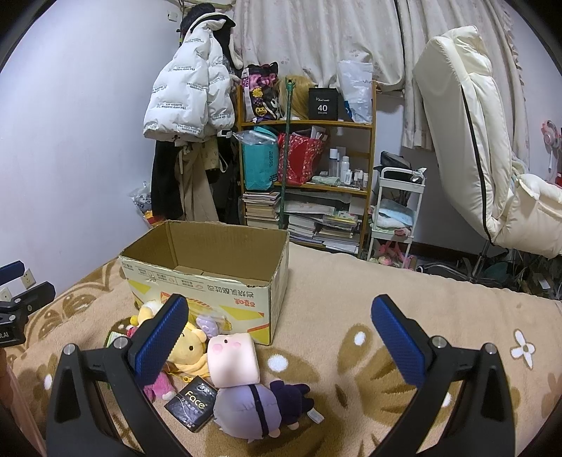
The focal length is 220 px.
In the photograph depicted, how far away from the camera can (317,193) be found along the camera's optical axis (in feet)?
3.65

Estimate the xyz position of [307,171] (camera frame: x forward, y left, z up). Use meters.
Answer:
(1.050, -0.138, 0.312)

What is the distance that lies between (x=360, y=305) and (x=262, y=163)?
0.87m

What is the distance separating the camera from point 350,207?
1.10 meters

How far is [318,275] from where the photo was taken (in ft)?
1.41

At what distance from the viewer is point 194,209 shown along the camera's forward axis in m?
1.21

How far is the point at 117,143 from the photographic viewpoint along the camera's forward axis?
90.7cm

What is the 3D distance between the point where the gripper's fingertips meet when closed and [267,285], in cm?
10.0

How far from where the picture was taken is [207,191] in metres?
1.16

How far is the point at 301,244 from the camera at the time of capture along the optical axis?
1204 millimetres

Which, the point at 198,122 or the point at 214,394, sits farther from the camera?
the point at 198,122

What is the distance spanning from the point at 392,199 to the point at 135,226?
4.973ft

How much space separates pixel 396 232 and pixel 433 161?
597 millimetres

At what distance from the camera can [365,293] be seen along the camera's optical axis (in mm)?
375

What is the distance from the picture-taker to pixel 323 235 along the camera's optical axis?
1172mm

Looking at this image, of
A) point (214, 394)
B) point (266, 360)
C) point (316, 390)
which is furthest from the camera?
point (266, 360)

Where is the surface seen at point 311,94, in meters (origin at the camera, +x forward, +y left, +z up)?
(0.882, -0.155, 0.671)

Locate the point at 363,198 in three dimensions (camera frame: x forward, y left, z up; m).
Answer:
(1.035, -0.425, 0.177)

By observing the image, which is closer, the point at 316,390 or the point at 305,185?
the point at 316,390

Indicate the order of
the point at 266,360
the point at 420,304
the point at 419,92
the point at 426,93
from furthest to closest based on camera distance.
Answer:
1. the point at 419,92
2. the point at 426,93
3. the point at 420,304
4. the point at 266,360

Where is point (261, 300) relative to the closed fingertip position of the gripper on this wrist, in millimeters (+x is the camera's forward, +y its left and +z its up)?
(104, 21, -38)

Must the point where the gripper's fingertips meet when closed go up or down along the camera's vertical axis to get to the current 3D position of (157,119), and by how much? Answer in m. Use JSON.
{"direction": "up", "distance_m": 0.506}

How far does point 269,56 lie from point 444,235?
1.55m

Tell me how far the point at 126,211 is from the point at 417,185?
151.7 centimetres

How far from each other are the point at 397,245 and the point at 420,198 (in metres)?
0.47

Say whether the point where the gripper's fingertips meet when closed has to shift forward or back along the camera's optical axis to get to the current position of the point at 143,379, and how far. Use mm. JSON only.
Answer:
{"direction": "back", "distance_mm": 77}

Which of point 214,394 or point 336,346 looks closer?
point 214,394
